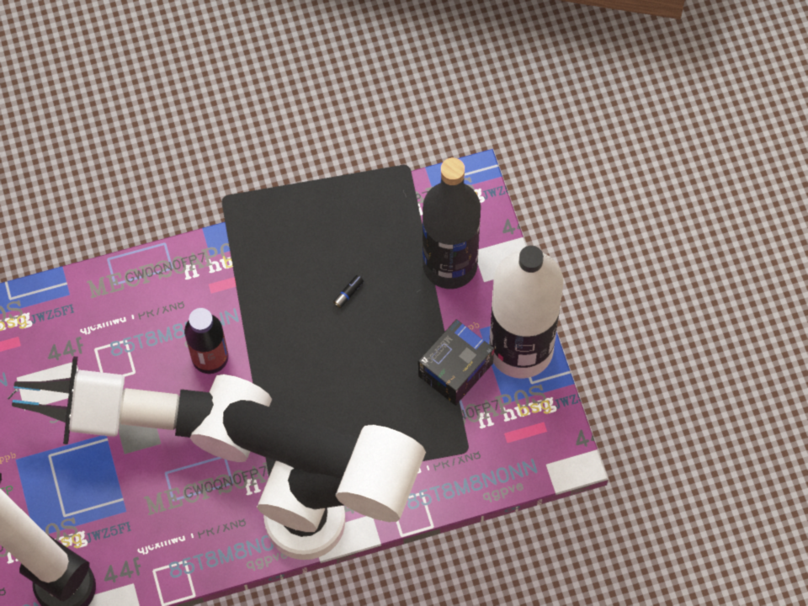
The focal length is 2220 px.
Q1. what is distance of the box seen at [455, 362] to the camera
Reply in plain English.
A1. Roughly 2.95 m.

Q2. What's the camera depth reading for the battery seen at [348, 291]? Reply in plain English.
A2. About 3.04 m from the camera.

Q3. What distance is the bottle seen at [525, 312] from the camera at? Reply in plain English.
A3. Around 2.79 m.

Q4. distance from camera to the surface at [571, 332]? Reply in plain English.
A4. 3.82 m.

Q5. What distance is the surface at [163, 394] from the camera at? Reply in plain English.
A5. I'd say 2.89 m.

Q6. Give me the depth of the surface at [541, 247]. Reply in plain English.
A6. That's 3.88 m.

